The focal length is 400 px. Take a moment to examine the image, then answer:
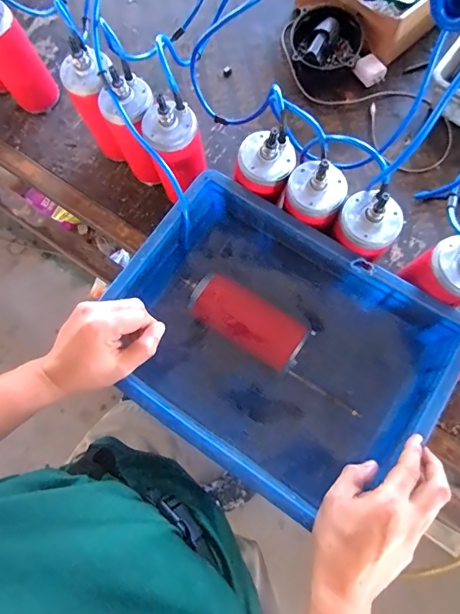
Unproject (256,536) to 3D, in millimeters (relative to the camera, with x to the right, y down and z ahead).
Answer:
(78, 661, 1184)

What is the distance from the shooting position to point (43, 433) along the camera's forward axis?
138.4cm

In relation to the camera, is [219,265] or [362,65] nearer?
[219,265]

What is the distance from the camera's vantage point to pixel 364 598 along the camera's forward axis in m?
0.36

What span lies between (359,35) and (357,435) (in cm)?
66.4

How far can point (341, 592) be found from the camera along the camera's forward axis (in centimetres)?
35.5

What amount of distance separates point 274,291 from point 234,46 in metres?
0.50

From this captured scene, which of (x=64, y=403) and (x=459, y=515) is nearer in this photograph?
(x=459, y=515)

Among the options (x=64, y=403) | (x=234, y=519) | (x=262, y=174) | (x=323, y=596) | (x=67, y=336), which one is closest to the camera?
(x=323, y=596)

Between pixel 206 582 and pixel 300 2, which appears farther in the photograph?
pixel 300 2

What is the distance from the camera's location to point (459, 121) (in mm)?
654

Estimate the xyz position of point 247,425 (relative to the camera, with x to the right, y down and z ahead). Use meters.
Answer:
(0.023, 0.156, 0.535)

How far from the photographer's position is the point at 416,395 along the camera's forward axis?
0.49 m

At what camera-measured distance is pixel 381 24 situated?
64.0cm

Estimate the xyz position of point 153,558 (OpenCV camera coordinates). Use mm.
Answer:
(-61, 203, 336)

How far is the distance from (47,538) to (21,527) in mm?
19

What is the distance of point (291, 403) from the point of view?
1.743ft

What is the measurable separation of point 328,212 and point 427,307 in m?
0.17

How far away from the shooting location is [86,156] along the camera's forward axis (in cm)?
72.6

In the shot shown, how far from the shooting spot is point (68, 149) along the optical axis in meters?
0.72

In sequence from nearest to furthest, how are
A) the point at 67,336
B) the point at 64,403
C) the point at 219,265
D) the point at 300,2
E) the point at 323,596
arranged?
the point at 323,596 < the point at 67,336 < the point at 219,265 < the point at 300,2 < the point at 64,403

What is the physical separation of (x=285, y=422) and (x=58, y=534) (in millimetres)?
309

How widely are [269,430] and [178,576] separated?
213mm
